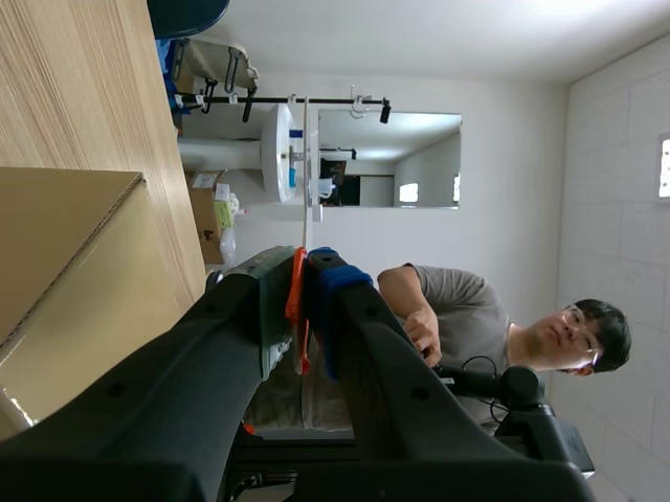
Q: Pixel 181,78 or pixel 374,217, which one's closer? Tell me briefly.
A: Pixel 181,78 is the nearer one.
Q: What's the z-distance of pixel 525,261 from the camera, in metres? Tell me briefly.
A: Maybe 2.53 metres.
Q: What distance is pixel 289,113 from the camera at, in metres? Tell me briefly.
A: Depth: 2.27 metres.
